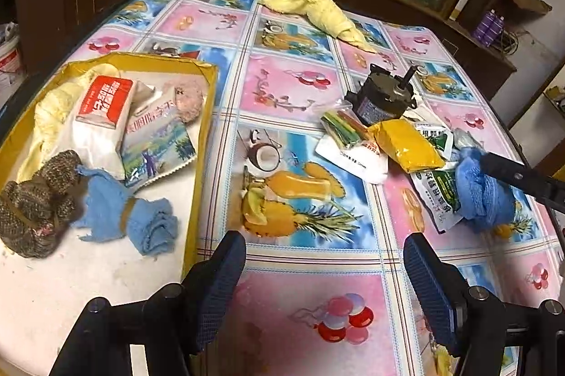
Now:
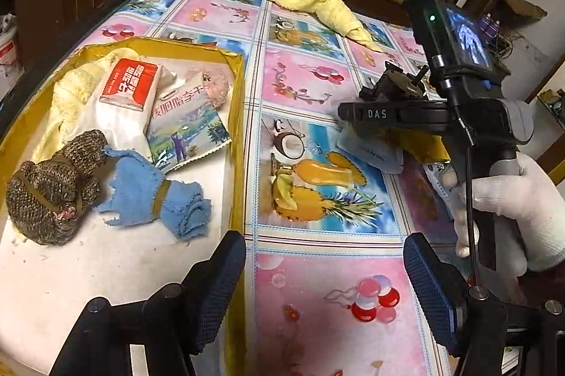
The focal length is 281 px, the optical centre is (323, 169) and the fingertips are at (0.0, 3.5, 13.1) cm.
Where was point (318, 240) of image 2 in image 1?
[287, 256]
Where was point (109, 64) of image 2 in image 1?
[88, 82]
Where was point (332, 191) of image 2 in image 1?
[306, 204]
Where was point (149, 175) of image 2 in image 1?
[116, 193]
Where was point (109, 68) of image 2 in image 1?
[87, 86]
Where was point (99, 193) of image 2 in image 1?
[74, 210]
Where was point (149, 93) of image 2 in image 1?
[122, 110]
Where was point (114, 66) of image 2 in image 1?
[91, 84]
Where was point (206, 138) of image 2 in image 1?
[174, 155]
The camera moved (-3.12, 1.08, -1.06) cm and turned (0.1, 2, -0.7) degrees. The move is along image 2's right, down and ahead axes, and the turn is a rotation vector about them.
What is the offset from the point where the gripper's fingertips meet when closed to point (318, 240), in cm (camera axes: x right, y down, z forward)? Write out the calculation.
Match in image 1: (287, 256)
Lens distortion: small
With the camera's turn undone = (287, 256) rotated by (-0.1, -2, 0.7) degrees = (276, 256)
Parallax in x = 276 − 318 = -42 px
Pixels from centre = 276 − 323 = -47 px
Depth = (focal length × move right − pixels from centre × move ahead) / parallax = (281 × (-3.12) − (-47) × (-1.06)) / (-42) = (-876.72 − 49.82) / (-42) = -926.54 / (-42) = 22.1 cm
Right of the camera = (x − centre x) × depth / focal length = (318 − 323) × 22.1 / 281 = -0.4 cm
Down from the camera = (y − centre y) × depth / focal length = (240 − 169) × 22.1 / 281 = 5.6 cm
From the fingertips = (right, down, depth) − fingertips = (-0.4, 5.6, 22.1) − (0.0, 3.5, 13.1) = (-0.4, 2.1, 9.0) cm
Would closing now pinch that exact spot? no
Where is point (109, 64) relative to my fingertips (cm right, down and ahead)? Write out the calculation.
Match in image 1: (88, 82)
Lens distortion: too large to triangulate
Estimated depth ≈ 18.0 cm
Right of the camera ≈ -18.8 cm
Down from the camera ≈ -9.2 cm
From the fingertips = (right, down, depth) − fingertips = (-18.8, -9.2, 18.0) − (0.0, 3.5, 13.1) = (-18.8, -12.7, 4.9) cm
Would closing now pinch that exact spot? no
